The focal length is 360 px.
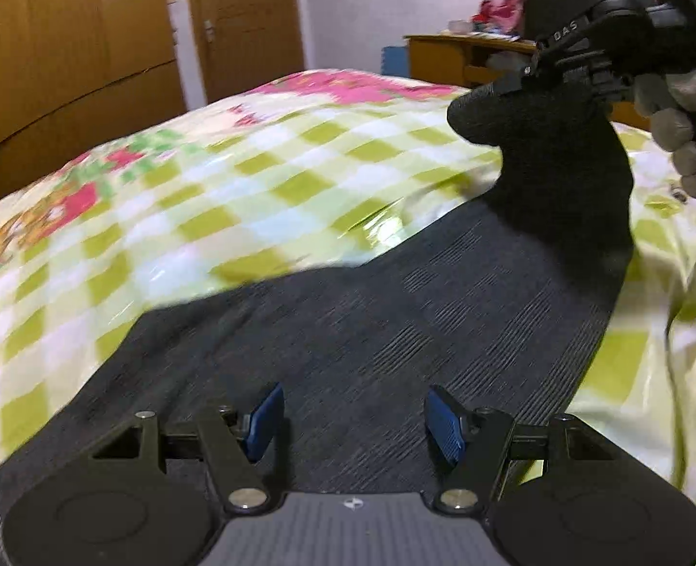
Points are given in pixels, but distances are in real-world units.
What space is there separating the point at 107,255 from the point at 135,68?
2.036m

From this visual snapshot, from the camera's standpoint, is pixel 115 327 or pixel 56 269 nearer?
pixel 115 327

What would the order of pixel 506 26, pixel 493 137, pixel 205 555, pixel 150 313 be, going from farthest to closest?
pixel 506 26, pixel 493 137, pixel 150 313, pixel 205 555

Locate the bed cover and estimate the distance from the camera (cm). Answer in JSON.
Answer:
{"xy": [181, 204], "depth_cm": 38.4}

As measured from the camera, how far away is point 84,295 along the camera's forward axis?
0.269 m

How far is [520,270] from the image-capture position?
23.5 centimetres

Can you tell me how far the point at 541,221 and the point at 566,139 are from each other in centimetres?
7.5

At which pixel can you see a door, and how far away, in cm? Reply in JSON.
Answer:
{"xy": [248, 30], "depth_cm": 226.0}

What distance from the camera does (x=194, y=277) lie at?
0.871 ft

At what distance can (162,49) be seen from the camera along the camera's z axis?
1617 millimetres

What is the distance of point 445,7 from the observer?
5.229 ft

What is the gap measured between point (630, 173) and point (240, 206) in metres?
0.375

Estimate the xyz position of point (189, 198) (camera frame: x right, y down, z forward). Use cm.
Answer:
(-18.8, -10.2, 39.4)

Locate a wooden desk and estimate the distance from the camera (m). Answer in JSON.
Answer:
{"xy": [451, 54], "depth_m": 1.307}

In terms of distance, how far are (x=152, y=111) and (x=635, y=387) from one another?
241.5 centimetres

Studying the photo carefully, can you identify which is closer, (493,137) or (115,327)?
(115,327)

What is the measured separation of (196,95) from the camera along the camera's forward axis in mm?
2239

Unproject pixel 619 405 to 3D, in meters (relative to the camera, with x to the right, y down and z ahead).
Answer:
(0.144, 0.062, 0.142)

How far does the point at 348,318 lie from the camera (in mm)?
226

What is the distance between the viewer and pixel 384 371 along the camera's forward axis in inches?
7.46
